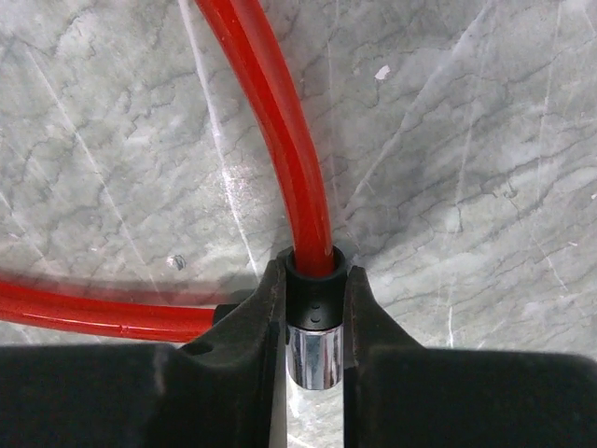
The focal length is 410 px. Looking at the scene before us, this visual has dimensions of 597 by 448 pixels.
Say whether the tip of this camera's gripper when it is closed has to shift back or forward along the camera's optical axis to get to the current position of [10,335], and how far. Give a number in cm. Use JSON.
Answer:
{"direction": "forward", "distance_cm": 3.4}

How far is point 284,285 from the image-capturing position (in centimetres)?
11.9

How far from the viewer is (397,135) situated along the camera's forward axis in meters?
0.12

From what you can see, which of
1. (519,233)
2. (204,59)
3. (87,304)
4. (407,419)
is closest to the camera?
(407,419)

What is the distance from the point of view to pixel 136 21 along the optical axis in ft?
0.34

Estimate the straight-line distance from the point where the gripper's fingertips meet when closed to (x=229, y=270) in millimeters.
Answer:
35

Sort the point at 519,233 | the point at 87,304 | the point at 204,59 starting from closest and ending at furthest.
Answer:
1. the point at 204,59
2. the point at 519,233
3. the point at 87,304

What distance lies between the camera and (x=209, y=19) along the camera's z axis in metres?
0.10

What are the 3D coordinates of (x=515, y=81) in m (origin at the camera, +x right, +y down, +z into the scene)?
(0.060, -0.040, 0.107)

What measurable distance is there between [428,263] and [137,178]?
105 mm

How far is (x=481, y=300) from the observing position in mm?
160

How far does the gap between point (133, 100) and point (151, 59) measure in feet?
0.04

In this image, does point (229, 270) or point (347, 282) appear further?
point (229, 270)

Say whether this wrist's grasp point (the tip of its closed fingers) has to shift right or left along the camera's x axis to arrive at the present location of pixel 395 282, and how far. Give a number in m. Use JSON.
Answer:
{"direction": "right", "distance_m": 0.029}

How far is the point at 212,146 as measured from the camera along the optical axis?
0.12 m

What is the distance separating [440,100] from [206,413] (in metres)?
0.10

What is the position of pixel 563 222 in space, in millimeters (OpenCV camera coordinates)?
(95, 0, 135)

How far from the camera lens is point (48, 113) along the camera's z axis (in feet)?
0.40

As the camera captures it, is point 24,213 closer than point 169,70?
No

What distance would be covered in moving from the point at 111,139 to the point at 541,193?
0.14m

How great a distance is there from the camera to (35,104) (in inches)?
4.68

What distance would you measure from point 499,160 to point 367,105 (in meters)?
0.05

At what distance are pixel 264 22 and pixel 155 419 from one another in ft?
0.29

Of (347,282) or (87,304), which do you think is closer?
(347,282)

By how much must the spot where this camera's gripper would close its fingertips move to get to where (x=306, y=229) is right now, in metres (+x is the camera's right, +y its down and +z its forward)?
(-0.007, -0.016, -0.026)

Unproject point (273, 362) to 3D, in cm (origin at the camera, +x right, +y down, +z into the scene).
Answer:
(-0.5, 2.6, 7.8)

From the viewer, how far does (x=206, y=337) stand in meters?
0.08
